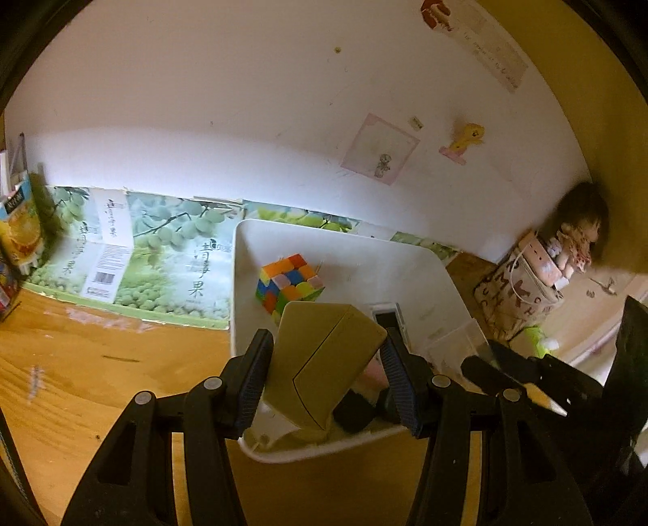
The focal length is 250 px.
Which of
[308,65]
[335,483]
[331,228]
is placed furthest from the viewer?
[331,228]

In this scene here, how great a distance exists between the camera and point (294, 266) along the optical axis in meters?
0.297

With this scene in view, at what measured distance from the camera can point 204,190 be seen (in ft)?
0.821

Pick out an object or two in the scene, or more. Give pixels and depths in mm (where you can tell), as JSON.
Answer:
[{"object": "white bin", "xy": [239, 259]}, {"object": "wooden table", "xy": [81, 364]}, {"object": "green fruit carton", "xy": [162, 259], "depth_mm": 291}, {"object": "beige cardboard box", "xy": [324, 360], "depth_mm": 90}, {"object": "colourful puzzle cube", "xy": [290, 285], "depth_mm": 278}]

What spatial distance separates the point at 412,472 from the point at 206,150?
447mm

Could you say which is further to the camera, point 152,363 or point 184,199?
point 184,199

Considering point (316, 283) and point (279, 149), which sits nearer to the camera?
point (279, 149)

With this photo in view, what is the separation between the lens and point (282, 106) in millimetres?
200

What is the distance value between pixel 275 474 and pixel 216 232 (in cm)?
29.2

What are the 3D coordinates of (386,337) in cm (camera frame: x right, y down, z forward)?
(2.6, 2.7, 9.7)

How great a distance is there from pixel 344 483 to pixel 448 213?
0.397m

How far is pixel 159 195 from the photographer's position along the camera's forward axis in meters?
0.236

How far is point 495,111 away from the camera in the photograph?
214mm

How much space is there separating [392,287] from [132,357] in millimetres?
411

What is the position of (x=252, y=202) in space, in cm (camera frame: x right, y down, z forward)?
(-8.3, -8.1, 27.7)

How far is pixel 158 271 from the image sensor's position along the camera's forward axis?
0.915 ft

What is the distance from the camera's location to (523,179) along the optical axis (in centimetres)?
30.6

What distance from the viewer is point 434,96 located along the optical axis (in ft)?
0.671
